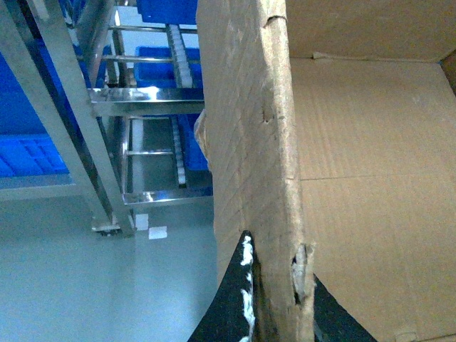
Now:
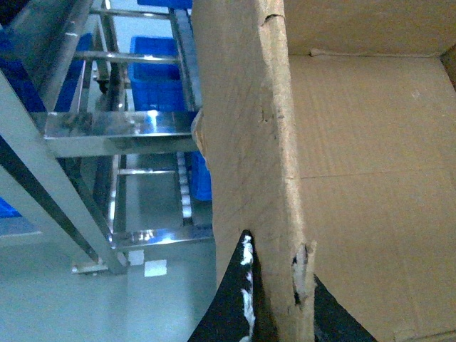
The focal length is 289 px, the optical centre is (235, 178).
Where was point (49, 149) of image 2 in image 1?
[93, 109]
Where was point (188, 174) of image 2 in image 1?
[183, 152]
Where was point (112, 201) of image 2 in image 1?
[123, 175]
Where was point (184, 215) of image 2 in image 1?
[180, 182]
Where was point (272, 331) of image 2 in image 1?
on the gripper
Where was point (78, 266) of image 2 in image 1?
[97, 225]
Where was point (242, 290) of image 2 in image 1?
on the gripper
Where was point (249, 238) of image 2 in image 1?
on the gripper
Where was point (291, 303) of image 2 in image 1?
on the gripper
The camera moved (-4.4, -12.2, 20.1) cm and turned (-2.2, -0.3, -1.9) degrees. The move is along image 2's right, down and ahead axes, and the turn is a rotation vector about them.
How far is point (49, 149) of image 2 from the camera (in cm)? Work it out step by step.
In image 1: (93, 109)
Lens distortion: small
With the camera's turn undone = (93, 109) rotated by (2.2, 0.3, 1.9) degrees = (96, 93)
Shift in y = 93 - 149 = -56 px
Pixels from centre = 93 - 178 = -85 px
Depth = (focal length · move down - pixels from centre · move ahead) / shift = (289 · (-12.2) - (-85) · 20.1) / (-56) = (-3525.8 - (-1708.5)) / (-56) = -1817.3 / (-56) = 32.5 cm
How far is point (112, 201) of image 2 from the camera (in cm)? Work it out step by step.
In image 1: (123, 175)
Lens distortion: small
With the camera's turn undone = (123, 175) rotated by (2.2, 0.3, 1.9) degrees = (125, 160)
Shift in y = 160 - 201 = -41 px
Pixels from centre = 160 - 178 = -18 px
Depth = (focal length · move down - pixels from centre · move ahead) / shift = (289 · (-12.2) - (-18) · 20.1) / (-41) = (-3525.8 - (-361.8)) / (-41) = -3164 / (-41) = 77.2 cm
